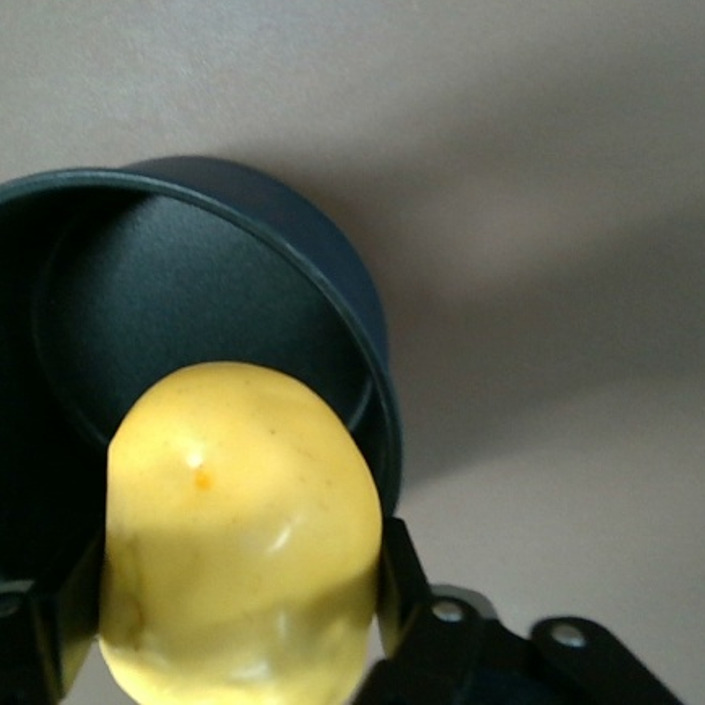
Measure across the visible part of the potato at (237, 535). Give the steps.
True span ≈ 5.9 cm
Opposite edges: (106, 528), (378, 544)
Span in pixels = √((378 - 106)² + (544 - 528)²) = 272 px
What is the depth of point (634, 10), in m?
0.204
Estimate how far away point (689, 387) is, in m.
0.242
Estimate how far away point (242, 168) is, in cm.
24.0
